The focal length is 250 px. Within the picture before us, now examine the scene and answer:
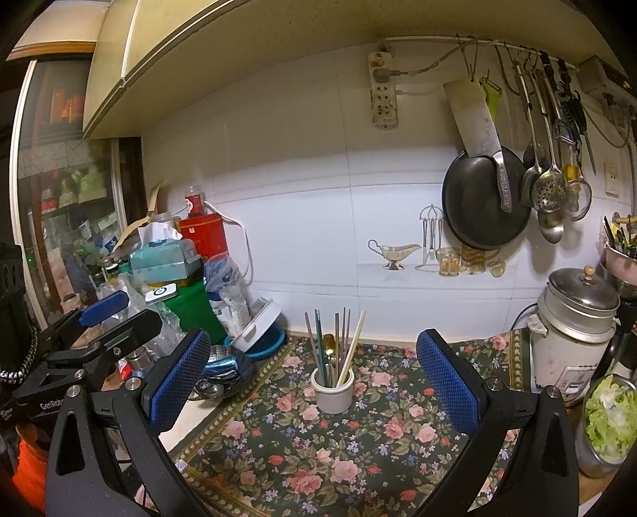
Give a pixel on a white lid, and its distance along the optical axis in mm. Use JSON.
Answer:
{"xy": [254, 324], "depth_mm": 617}

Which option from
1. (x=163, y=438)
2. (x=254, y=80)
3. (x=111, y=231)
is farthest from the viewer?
(x=111, y=231)

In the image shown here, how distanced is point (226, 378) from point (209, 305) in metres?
0.22

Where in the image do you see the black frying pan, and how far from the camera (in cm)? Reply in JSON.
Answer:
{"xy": [483, 203], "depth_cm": 40.2}

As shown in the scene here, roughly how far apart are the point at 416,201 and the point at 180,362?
571mm

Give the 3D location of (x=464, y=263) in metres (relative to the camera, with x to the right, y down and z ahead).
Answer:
(0.382, 0.002, 0.528)

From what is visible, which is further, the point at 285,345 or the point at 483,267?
the point at 285,345

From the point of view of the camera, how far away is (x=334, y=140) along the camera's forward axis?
0.55 m

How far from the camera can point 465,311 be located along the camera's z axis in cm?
56.1

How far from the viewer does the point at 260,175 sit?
65.7 cm

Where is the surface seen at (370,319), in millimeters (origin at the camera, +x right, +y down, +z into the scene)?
(169, 161, 677)

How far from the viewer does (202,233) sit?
0.70 m

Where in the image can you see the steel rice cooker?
(573, 338)

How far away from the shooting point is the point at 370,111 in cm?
49.3

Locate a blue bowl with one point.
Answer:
[262,344]

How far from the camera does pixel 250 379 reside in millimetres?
600

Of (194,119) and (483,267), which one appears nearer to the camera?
(483,267)

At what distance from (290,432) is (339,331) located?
1.150 ft

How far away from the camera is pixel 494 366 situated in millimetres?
454

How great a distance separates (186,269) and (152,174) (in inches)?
21.97

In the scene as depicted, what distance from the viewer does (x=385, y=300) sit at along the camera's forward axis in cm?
64.1
